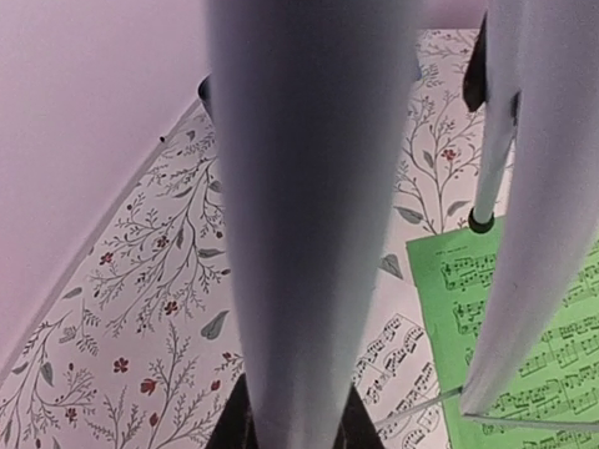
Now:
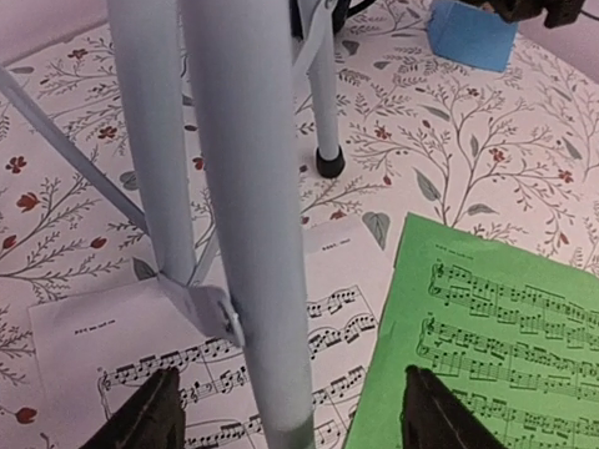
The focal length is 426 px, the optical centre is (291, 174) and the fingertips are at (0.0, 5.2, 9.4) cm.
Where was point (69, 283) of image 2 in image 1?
[213, 422]
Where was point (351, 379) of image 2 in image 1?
[426, 374]
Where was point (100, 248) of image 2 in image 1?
[219, 388]
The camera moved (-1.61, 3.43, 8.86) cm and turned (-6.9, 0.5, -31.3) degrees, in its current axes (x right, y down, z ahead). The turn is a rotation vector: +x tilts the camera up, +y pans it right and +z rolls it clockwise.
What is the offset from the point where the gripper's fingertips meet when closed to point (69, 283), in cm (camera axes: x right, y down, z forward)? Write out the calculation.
Match in image 1: (213, 422)
Lens distortion: too large to triangulate
Depth by eye ≈ 21.6 cm
Right of the camera ≈ -12.8 cm
Down from the camera ≈ 6.2 cm
From the fingertips = (right, down, depth) − fingertips = (-12.8, 6.2, 21.6) − (0.0, 5.2, 9.4) = (-12.8, 1.0, 12.2) cm
Between the fingers? no
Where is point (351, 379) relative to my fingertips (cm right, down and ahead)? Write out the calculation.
Match in image 1: (426, 374)
Lens distortion: too large to triangulate
Depth by eye ≈ 20.2 cm
Right of the camera ≈ 3.1 cm
Down from the camera ≈ 10.6 cm
From the fingertips = (right, down, depth) − fingertips = (3.1, 10.6, 20.2) − (0.0, 5.2, 9.4) = (3.1, 5.4, 10.8) cm
Between the fingers? no
